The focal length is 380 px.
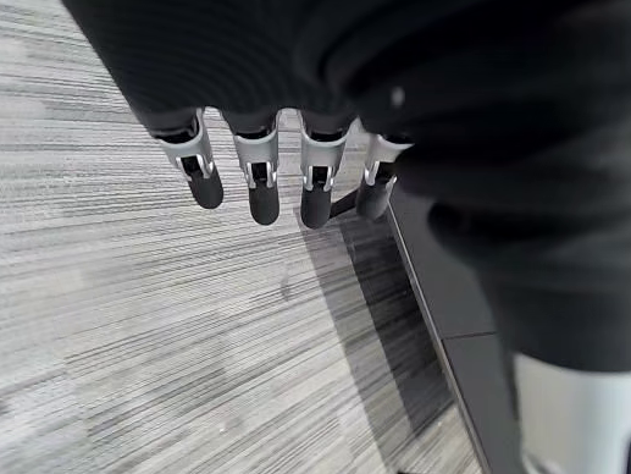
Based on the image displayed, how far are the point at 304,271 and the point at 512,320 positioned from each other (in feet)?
2.661

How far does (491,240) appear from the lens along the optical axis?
64mm

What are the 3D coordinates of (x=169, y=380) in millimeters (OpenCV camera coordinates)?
(-246, 242, 618)

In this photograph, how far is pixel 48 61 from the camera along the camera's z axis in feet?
2.071

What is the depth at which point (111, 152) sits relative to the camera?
661mm

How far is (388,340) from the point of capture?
100.0 cm

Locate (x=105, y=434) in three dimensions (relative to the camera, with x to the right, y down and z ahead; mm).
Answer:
(-313, 294, 540)

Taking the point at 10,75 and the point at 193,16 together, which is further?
the point at 10,75

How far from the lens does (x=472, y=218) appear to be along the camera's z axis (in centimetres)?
6.5

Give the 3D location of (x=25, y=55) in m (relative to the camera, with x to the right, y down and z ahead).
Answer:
(-0.460, -0.286, 0.609)

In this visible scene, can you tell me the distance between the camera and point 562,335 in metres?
0.065

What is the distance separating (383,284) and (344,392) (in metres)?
0.311

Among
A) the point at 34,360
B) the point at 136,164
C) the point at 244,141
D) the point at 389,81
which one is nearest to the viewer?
the point at 389,81

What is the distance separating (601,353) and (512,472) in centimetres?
76.4

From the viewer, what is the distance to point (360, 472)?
33.18 inches

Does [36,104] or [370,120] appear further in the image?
[36,104]

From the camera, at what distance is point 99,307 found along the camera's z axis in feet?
1.920

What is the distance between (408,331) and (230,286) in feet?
1.812

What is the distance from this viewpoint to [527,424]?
0.083 m

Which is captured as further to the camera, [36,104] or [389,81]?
[36,104]

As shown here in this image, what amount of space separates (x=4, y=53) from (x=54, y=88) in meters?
0.078

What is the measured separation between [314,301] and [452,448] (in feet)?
2.059

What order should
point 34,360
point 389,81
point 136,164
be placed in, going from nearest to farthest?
point 389,81
point 34,360
point 136,164
